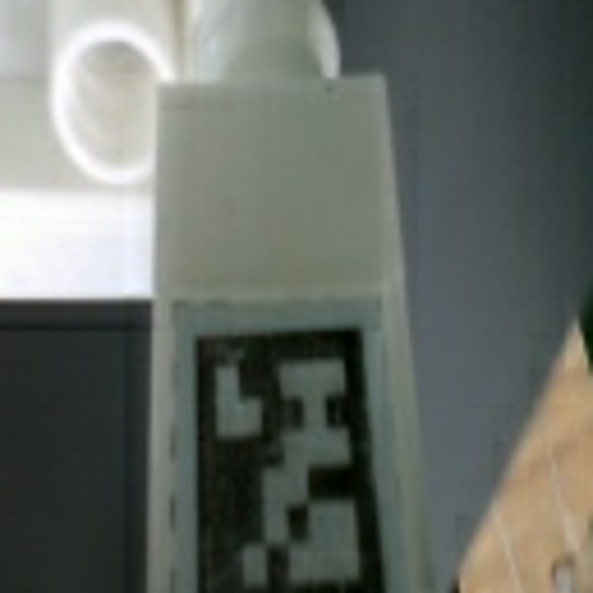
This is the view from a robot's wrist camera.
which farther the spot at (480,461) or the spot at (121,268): the spot at (480,461)
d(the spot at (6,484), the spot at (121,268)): 0.133 metres
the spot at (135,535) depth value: 0.348 metres
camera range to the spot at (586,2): 0.241 metres
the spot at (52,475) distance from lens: 0.313 metres
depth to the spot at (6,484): 0.311 metres
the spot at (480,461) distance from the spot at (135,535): 0.172 metres
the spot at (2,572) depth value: 0.344 metres
